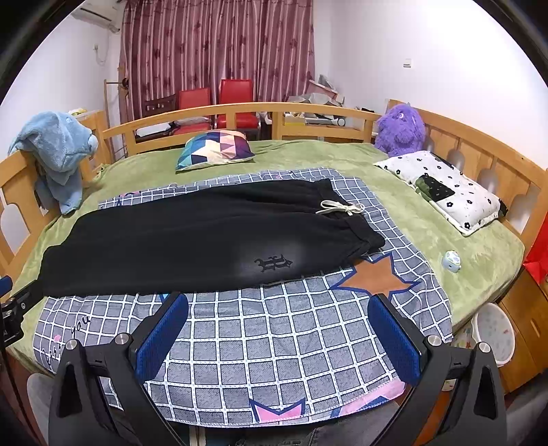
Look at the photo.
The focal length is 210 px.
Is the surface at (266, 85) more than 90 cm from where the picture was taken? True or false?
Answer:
true
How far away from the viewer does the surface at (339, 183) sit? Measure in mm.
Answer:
719 mm
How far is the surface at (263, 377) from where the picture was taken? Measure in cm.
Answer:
26.1 cm
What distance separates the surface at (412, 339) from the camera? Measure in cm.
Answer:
6.8 cm
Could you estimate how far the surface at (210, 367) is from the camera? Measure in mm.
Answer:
260 mm
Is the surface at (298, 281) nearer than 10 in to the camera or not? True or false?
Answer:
false
